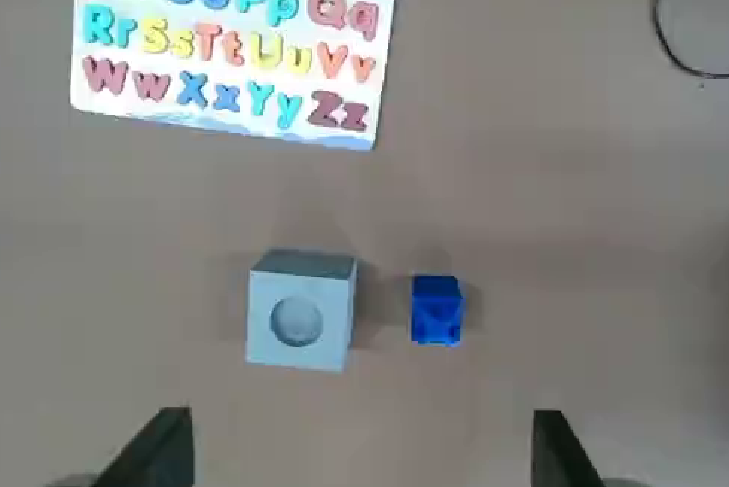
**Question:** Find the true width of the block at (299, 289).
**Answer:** Somewhere near 9.5 centimeters.

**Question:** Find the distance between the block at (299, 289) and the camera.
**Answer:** 52.5 centimeters, roughly.

